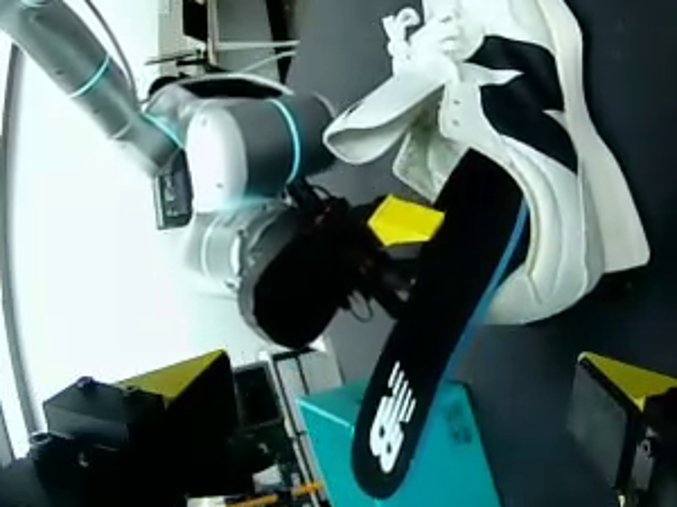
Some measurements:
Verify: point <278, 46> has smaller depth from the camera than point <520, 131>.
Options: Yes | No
No
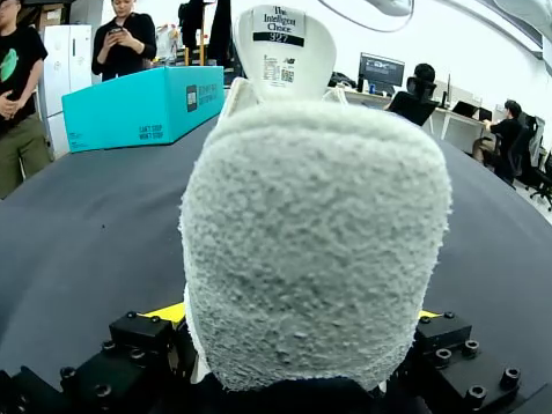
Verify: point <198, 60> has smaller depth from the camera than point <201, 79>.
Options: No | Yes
No
